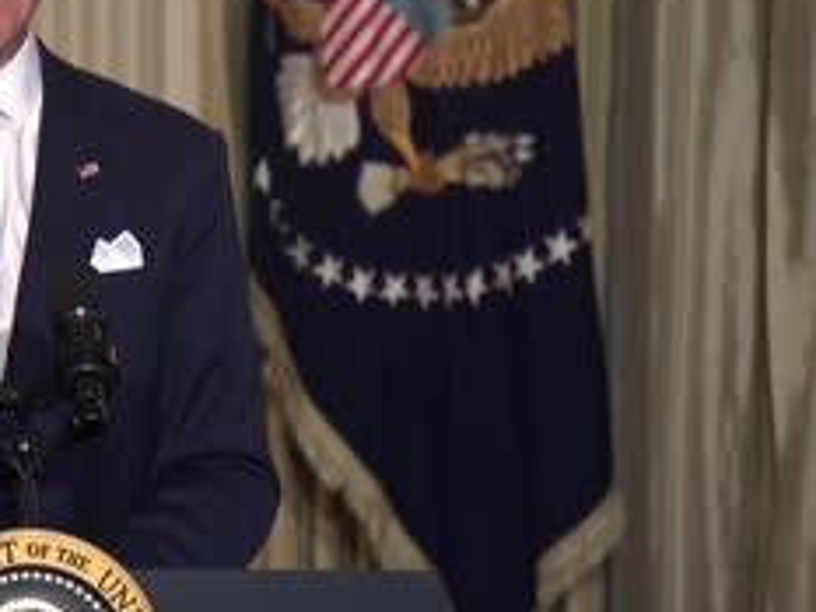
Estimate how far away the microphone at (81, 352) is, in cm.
360.9
